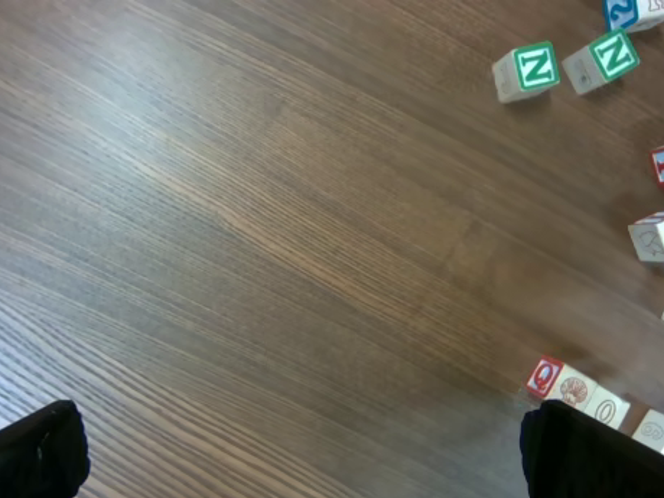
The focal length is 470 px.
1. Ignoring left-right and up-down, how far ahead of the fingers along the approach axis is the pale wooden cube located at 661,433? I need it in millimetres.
175 mm.
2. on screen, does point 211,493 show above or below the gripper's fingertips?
Below.
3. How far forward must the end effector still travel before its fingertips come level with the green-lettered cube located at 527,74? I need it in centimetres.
27.4 cm.
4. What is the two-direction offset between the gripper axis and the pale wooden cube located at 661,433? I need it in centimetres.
Right: 25.3 cm, down: 18.7 cm.
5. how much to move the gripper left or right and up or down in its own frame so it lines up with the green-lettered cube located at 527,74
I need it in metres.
Right: 0.150 m, up: 0.046 m.
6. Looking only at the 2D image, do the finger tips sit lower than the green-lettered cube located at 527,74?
Yes.
